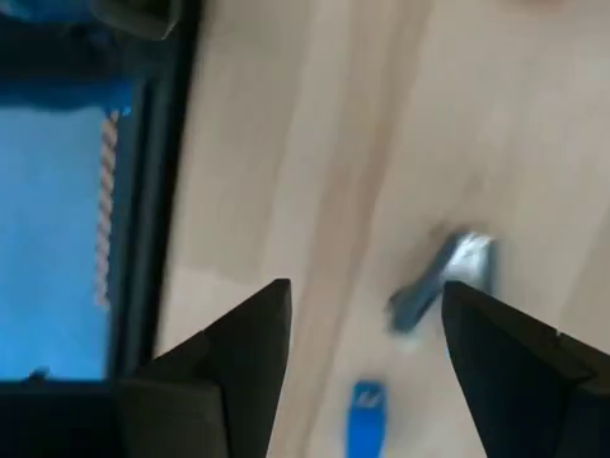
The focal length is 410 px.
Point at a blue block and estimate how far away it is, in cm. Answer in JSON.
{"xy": [365, 414], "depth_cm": 19.5}
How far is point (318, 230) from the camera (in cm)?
19.4
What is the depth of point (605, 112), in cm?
16.2
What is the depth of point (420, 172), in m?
0.180
